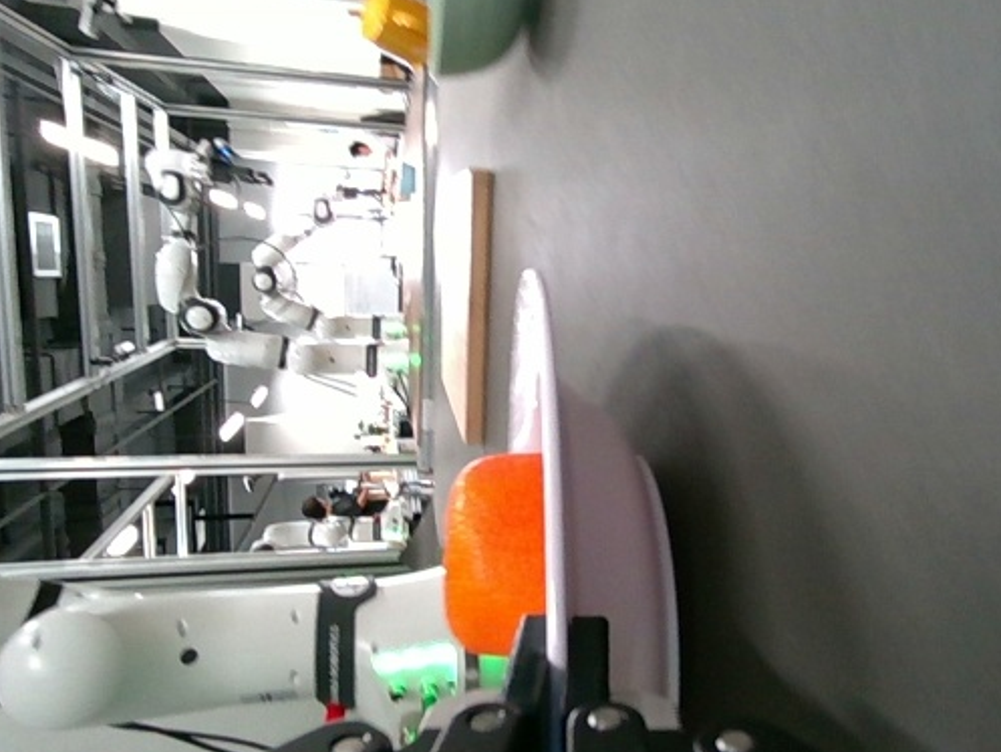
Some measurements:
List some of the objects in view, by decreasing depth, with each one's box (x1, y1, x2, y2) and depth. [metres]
- wooden board: [435, 169, 493, 446]; 0.694 m
- orange sponge: [443, 454, 546, 655]; 0.206 m

